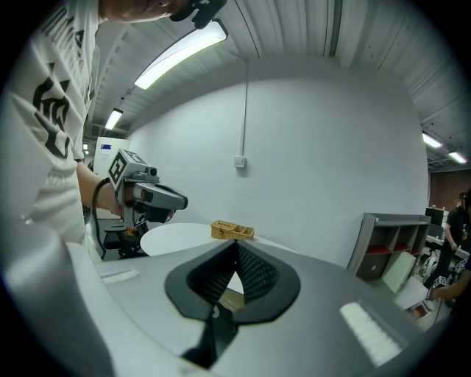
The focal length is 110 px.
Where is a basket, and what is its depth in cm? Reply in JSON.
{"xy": [232, 231], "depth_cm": 73.5}
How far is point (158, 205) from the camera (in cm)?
19.7
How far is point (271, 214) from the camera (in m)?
0.841
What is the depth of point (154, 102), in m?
1.637
